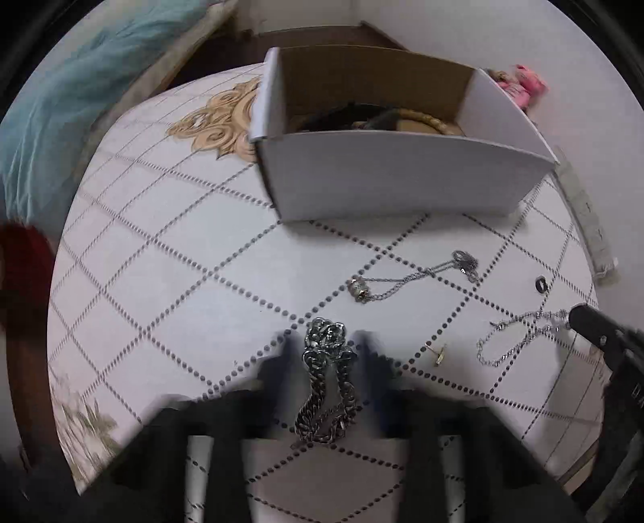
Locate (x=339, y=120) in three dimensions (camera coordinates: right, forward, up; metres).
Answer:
(0.012, 0.169, 0.121)

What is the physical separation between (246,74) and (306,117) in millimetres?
151

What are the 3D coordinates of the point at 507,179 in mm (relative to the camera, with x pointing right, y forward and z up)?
(114, 114, 58)

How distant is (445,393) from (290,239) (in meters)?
0.13

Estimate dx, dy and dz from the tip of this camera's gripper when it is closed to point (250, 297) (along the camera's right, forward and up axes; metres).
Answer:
(-0.041, 0.006, 0.021)

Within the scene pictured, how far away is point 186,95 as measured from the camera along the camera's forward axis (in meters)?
0.22

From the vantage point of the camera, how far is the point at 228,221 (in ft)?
0.50

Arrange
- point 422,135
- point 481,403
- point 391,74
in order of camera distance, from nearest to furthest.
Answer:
point 422,135
point 481,403
point 391,74

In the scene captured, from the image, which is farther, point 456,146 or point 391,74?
point 391,74

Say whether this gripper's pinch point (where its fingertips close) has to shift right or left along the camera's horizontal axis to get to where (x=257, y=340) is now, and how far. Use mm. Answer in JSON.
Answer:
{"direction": "left", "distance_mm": 36}

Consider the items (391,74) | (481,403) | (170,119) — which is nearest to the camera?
(481,403)

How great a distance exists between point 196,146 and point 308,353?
0.647 feet

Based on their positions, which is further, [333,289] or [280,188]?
[333,289]

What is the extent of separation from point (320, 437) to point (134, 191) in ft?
0.79

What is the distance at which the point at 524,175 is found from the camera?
107 millimetres

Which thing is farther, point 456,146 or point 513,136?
point 513,136

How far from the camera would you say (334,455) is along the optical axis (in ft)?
0.35

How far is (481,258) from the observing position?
0.14m

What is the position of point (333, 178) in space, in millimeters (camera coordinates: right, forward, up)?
(5, 114, 46)

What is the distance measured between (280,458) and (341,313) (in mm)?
91

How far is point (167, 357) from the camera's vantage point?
0.12 m

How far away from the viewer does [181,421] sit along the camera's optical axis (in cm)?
5.9

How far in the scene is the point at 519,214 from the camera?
0.521 ft

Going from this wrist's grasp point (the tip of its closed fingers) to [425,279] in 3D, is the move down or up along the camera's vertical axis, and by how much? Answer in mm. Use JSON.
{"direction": "up", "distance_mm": 31}

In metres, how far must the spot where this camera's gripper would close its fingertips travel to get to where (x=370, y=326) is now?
0.03

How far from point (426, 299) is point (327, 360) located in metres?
0.07

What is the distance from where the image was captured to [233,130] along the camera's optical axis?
7.28 inches
